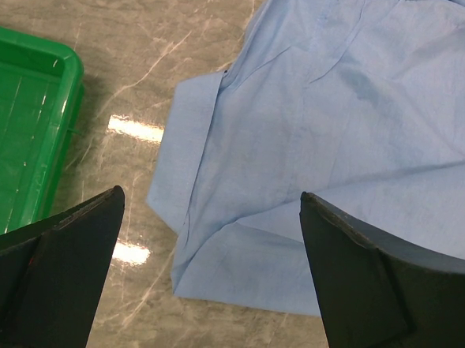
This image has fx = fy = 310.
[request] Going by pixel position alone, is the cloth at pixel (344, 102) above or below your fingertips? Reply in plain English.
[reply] The cloth at pixel (344, 102) appears above the fingertips in the picture.
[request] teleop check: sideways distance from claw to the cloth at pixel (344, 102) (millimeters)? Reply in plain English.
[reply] Relative to the jaws, the side-to-side position of the cloth is 135 mm to the right.
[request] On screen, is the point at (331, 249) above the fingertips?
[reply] No.
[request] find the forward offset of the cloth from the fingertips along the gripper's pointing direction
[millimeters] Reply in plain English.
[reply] The approach-axis offset between the TCP and the cloth is 181 mm.
